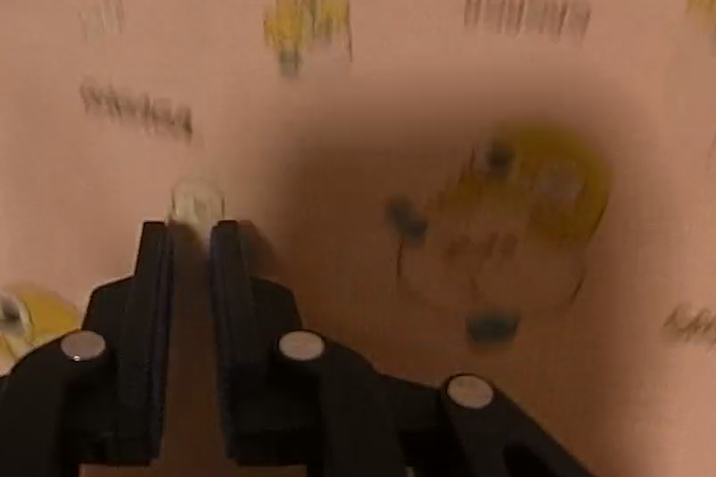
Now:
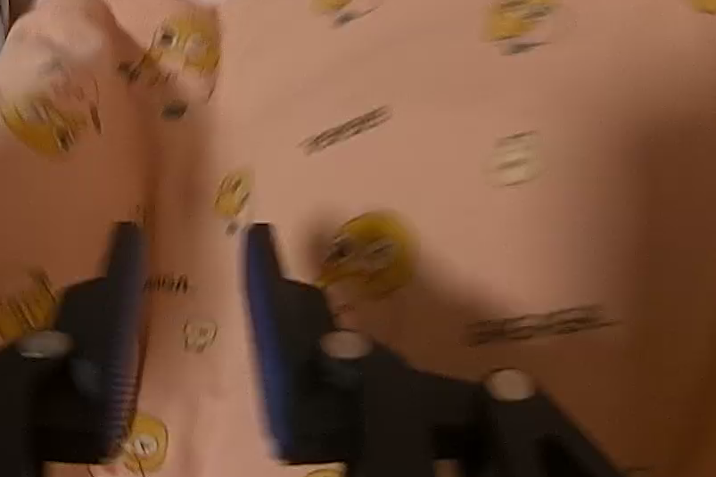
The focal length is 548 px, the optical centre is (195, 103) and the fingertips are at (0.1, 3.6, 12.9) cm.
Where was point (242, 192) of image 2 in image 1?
[314, 18]
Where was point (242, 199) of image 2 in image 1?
[315, 29]
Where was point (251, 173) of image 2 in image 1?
out of view
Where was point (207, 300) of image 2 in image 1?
[216, 155]
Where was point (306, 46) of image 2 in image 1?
out of view
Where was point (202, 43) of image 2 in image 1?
out of view
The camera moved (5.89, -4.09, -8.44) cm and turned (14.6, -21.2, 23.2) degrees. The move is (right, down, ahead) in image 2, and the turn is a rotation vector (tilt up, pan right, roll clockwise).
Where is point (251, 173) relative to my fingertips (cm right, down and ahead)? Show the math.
Match in image 1: out of view, so can't triangulate
Estimated depth ≈ 19.8 cm
Right of the camera = (x - centre x) · depth / focal length = (251 - 195) · 19.8 / 548 = 2.0 cm
Down from the camera = (y - centre y) · depth / focal length = (173 - 103) · 19.8 / 548 = 2.5 cm
From the fingertips = (right, down, depth) - fingertips = (2.0, 2.5, 19.8) - (0.1, 3.6, 12.9) = (1.9, -1.1, 6.9) cm
Would the fingertips close on that exact spot? no
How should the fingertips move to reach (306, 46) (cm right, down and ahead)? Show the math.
Match in image 1: out of view, so can't triangulate
Estimated depth ≈ 20.0 cm
Right of the camera = (x - centre x) · depth / focal length = (306 - 195) · 20.0 / 548 = 4.1 cm
Down from the camera = (y - centre y) · depth / focal length = (46 - 103) · 20.0 / 548 = -2.1 cm
From the fingertips = (right, down, depth) - fingertips = (4.1, -2.1, 20.0) - (0.1, 3.6, 12.9) = (4.0, -5.7, 7.1) cm
Would the fingertips close on that exact spot? no
